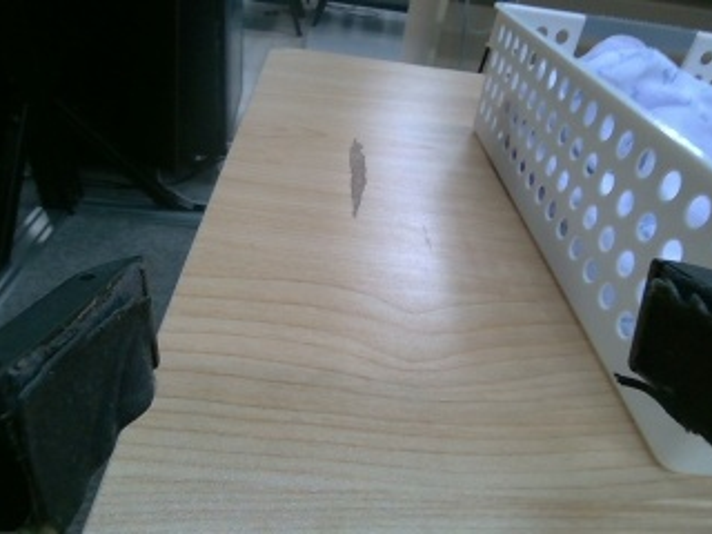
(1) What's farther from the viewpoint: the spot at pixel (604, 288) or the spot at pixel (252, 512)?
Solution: The spot at pixel (604, 288).
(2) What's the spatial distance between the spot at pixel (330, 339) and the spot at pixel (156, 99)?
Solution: Approximately 128.0cm.
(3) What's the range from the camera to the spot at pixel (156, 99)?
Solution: Approximately 124.4cm.
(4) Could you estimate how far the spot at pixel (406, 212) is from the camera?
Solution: Approximately 24.7cm.
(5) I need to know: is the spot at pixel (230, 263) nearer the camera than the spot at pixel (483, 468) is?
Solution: No.
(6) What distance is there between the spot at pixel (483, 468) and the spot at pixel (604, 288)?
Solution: Approximately 8.5cm.
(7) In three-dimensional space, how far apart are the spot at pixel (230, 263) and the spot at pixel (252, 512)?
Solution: Approximately 10.1cm.
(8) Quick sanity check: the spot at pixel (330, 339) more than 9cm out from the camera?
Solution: Yes.
